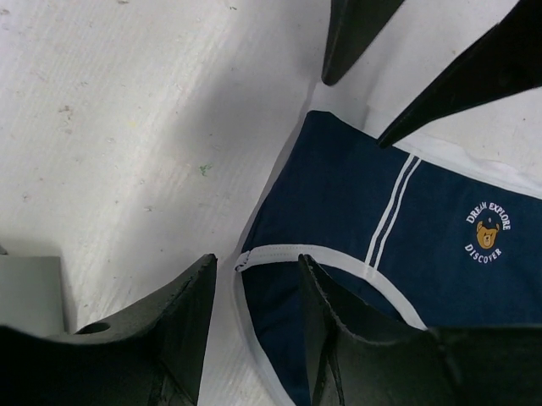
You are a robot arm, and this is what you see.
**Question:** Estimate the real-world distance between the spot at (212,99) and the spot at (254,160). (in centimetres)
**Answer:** 3.7

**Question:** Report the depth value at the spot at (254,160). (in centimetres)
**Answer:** 17.2

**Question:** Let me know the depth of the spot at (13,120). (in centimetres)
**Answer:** 14.5

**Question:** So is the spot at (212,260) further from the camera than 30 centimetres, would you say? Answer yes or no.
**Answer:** no

